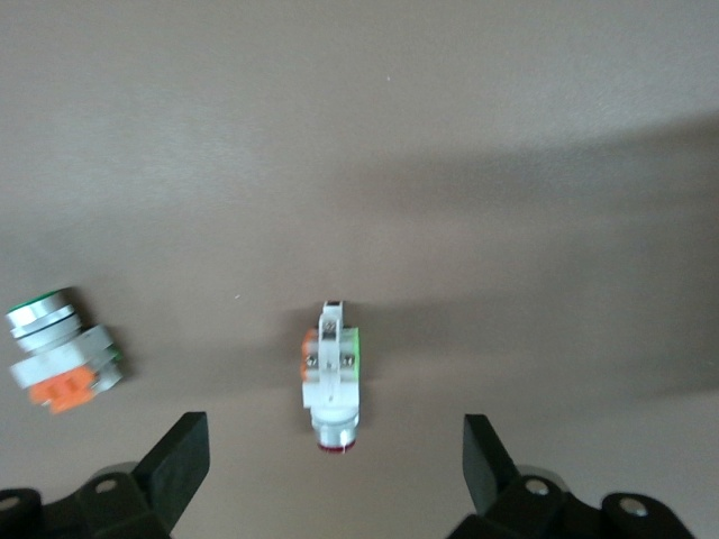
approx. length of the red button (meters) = 0.084
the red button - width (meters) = 0.030
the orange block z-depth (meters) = 0.236
